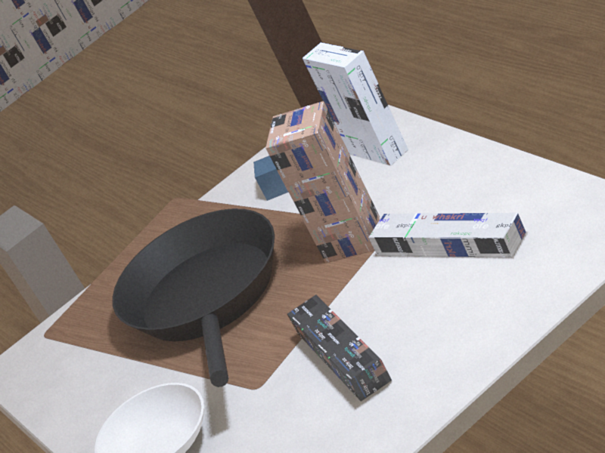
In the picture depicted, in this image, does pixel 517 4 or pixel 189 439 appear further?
pixel 517 4

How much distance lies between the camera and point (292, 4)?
335.0cm

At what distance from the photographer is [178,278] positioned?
6.921ft

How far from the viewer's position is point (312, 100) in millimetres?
3450

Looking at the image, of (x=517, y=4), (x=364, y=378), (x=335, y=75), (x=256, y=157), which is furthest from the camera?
(x=517, y=4)

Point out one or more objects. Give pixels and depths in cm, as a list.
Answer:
- pan (198, 280): 208.4 cm

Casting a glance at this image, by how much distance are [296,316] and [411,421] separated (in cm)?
24.2

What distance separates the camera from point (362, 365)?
174.4cm

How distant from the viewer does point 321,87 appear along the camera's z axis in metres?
2.116

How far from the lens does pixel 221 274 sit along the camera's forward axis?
2.072 metres

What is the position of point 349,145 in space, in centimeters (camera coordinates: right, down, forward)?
(6.7, -11.5, 216.9)

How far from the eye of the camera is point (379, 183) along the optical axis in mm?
2098

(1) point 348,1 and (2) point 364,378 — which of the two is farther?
(1) point 348,1

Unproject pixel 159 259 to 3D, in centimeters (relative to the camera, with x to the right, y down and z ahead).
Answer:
(-20.0, 4.6, 213.0)

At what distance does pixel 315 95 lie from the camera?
3451mm

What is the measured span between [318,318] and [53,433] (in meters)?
0.385

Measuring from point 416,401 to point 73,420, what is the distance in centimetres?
48.7

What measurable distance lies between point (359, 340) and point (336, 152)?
26.7 cm
